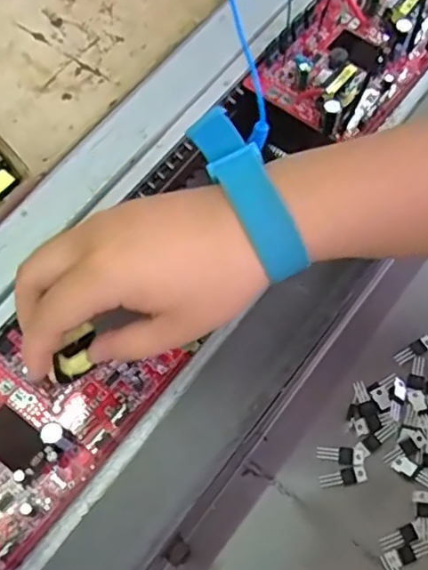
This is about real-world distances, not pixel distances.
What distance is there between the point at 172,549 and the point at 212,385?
8.8 centimetres

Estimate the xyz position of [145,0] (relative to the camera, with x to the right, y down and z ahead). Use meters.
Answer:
(-0.051, -0.210, 0.460)

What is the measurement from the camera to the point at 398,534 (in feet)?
1.08

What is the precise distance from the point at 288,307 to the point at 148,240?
119 millimetres

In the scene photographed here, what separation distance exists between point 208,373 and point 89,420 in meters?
0.07

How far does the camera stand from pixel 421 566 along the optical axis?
1.058ft

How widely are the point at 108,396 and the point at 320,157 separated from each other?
168 mm

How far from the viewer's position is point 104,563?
10.97 inches

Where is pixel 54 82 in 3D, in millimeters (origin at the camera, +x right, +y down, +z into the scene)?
(-111, -140, 428)

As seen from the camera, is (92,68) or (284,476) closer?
(284,476)

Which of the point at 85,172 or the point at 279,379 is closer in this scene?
the point at 279,379

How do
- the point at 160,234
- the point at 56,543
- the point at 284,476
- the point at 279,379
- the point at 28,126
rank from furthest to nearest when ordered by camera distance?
1. the point at 28,126
2. the point at 284,476
3. the point at 279,379
4. the point at 56,543
5. the point at 160,234

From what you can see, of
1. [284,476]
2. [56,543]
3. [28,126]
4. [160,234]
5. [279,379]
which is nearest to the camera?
[160,234]

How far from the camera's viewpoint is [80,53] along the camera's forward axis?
0.44 metres

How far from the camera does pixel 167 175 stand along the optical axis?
1.277 ft

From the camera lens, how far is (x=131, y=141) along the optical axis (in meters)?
0.38

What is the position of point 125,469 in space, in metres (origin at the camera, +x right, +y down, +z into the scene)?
(-0.046, 0.096, 0.297)

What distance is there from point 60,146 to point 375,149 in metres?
0.23

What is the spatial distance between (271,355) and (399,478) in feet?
0.37

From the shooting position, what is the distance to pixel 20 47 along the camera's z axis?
1.434 ft

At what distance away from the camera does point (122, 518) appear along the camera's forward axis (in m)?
0.29

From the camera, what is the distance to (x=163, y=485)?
29.3cm

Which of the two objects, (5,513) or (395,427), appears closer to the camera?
(5,513)
